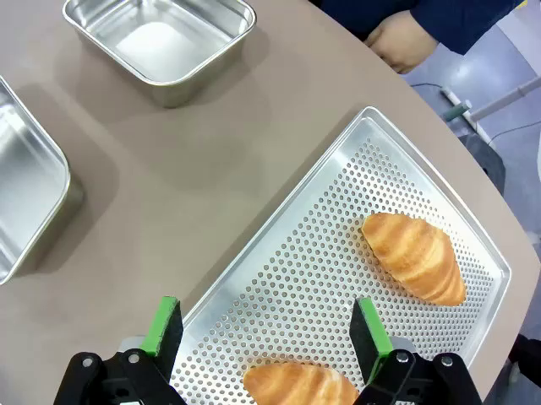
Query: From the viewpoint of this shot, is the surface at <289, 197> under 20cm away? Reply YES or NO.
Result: NO
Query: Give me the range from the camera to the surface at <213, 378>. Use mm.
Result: 241mm
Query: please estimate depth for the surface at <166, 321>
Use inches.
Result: 4.2in
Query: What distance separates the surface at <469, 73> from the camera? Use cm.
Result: 157.1cm
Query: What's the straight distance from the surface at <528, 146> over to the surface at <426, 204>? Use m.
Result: 2.155m
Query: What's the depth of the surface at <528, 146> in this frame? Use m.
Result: 1.600m
